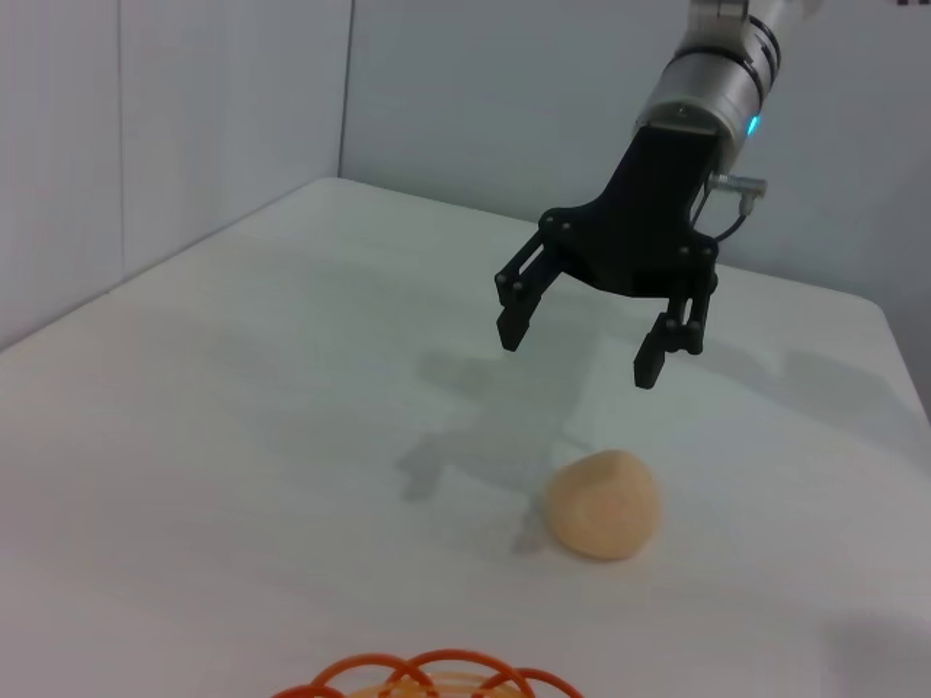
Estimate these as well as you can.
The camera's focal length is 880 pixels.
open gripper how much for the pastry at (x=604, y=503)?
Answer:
6.2 centimetres
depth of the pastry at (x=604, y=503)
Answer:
44.4 centimetres
